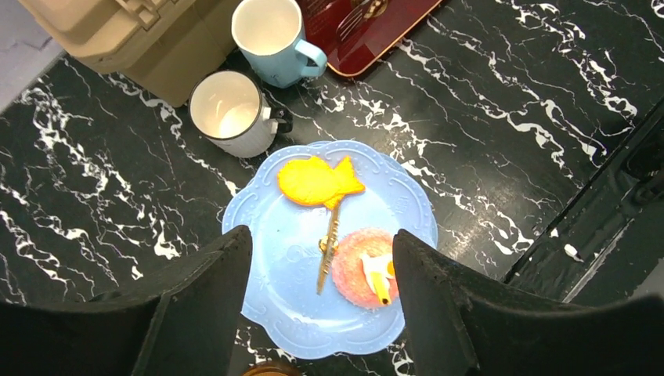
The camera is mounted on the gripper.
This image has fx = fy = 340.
Is the gripper's fingertip position past the yellow fish-shaped cake at (317,182) after moving 6cm forward?

No

Based on the image, should the gripper go left or right to retreat from the pink donut at (358,270)?

Left

How do I get the yellow fish-shaped cake at (317,182) to the location of the pink donut at (358,270)? Answer in camera directions: left/right, up/down, forward/back. Roughly is fine.

Right: 3cm, down: 6cm, back: 2cm

